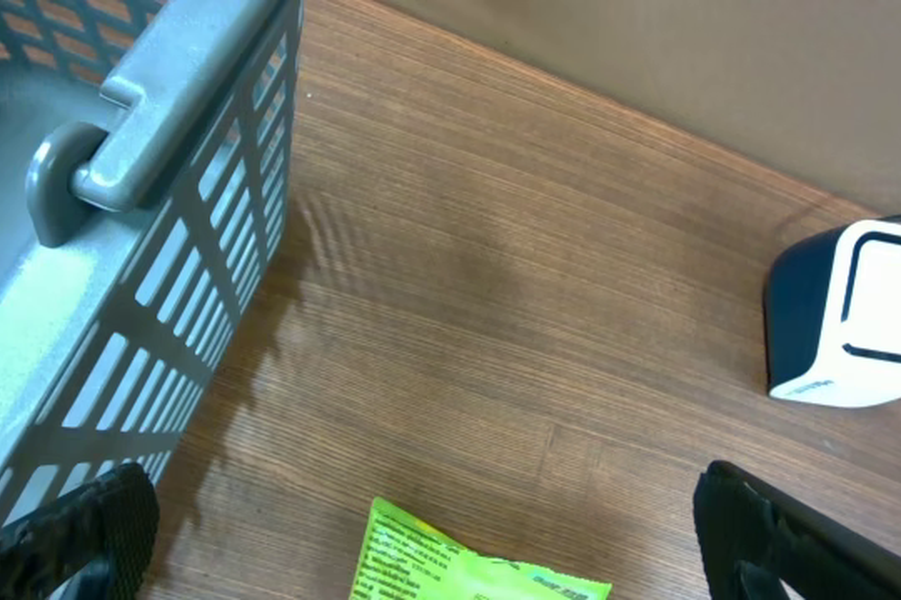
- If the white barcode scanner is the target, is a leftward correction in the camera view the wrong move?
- yes
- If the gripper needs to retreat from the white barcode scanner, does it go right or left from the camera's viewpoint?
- left
